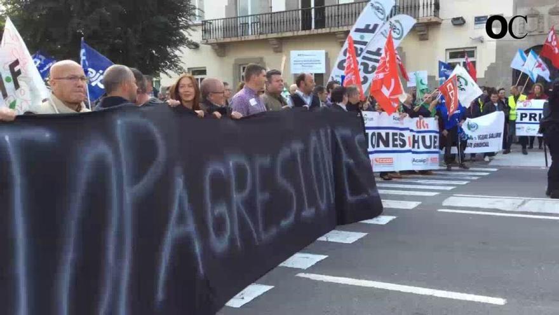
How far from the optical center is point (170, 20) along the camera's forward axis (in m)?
17.3

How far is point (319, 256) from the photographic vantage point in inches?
228

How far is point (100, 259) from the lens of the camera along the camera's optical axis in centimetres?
327

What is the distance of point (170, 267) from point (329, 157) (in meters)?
3.39

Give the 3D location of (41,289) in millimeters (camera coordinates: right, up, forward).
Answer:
(-1274, -704, 3047)

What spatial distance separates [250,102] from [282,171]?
1.10 metres

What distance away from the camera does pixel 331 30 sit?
75.5 feet

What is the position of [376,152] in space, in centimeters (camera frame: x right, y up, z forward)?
(191, 10, 1120)

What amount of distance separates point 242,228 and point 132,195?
1.45m

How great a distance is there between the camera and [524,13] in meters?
19.7

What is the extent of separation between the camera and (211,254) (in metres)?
4.16

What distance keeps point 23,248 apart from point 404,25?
9.68 m

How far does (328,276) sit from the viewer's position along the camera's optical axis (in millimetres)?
5160

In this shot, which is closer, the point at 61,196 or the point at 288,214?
the point at 61,196

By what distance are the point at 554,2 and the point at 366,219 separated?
15.5 m

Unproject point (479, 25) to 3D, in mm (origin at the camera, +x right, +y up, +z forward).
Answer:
(7184, 4752, 20453)

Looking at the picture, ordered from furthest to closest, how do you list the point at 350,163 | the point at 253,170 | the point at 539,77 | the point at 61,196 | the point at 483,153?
the point at 539,77
the point at 483,153
the point at 350,163
the point at 253,170
the point at 61,196

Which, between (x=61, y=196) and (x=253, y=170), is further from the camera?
(x=253, y=170)

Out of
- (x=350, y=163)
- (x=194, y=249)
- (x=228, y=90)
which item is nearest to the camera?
(x=194, y=249)

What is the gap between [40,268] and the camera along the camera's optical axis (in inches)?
119

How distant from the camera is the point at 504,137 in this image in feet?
50.3

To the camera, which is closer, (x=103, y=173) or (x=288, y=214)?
(x=103, y=173)

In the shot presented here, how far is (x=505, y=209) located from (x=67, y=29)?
1242 centimetres
